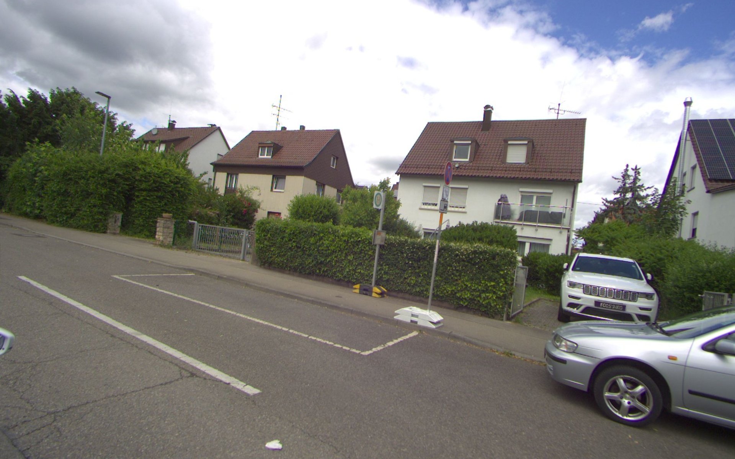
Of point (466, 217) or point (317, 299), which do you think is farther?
point (466, 217)

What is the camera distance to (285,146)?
33.1 m

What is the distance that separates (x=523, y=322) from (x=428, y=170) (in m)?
17.4

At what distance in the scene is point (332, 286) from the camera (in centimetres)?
1025

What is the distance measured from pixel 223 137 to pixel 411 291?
38.0 meters

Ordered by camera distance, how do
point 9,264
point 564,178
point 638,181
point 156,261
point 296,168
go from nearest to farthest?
point 9,264 → point 156,261 → point 564,178 → point 296,168 → point 638,181

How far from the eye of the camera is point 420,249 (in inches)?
362

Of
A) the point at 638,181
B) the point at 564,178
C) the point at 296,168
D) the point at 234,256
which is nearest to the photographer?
the point at 234,256

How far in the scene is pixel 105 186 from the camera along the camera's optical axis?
1664cm

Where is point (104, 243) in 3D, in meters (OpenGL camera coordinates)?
(-9.84, -0.11, -14.05)

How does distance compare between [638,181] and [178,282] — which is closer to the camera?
[178,282]

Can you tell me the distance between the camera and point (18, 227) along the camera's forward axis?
15420mm

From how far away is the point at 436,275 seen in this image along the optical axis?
8896 mm

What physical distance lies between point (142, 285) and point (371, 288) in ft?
16.2

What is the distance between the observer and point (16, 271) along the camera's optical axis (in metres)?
7.31

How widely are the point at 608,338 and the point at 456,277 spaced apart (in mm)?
4701

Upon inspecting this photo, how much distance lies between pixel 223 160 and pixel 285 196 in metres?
8.26

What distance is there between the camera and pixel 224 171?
3290 cm

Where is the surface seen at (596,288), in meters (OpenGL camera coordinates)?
(5.09, -1.06, -8.44)

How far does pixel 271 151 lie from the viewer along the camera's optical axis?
31855 millimetres

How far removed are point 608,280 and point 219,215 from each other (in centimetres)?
2307

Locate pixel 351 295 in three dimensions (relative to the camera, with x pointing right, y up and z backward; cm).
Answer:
(-42, -129, -905)
